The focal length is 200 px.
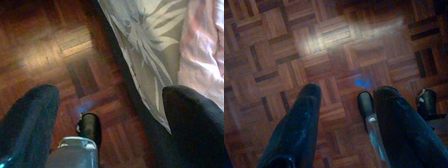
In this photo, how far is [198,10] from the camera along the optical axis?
0.22 m

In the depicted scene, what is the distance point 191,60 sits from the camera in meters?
0.23

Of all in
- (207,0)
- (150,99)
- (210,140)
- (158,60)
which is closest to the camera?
(210,140)

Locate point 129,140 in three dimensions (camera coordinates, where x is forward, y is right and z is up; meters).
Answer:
(0.686, 0.060, -0.200)

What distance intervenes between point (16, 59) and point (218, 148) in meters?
0.72

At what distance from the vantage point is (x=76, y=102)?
68.1 cm

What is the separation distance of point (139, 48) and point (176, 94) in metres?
0.25

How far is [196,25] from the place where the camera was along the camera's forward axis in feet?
0.74

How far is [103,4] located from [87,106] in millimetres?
364

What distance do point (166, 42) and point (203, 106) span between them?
0.20m

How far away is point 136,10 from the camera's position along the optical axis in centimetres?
29.0

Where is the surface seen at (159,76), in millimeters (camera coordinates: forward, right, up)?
(305, 74, 12)

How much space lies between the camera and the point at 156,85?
329mm

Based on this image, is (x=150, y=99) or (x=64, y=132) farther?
(x=64, y=132)

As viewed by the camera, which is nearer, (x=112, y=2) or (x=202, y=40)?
(x=202, y=40)

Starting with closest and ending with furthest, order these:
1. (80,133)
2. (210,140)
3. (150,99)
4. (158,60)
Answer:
(210,140), (158,60), (150,99), (80,133)

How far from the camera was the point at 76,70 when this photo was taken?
680 millimetres

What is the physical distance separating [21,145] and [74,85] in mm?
632

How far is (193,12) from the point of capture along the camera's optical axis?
22.4 cm

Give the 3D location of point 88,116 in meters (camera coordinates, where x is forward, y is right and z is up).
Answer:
(0.663, -0.083, -0.114)

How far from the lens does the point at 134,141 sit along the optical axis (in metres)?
0.69

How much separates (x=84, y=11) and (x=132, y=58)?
0.38 m

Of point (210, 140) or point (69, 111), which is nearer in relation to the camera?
point (210, 140)
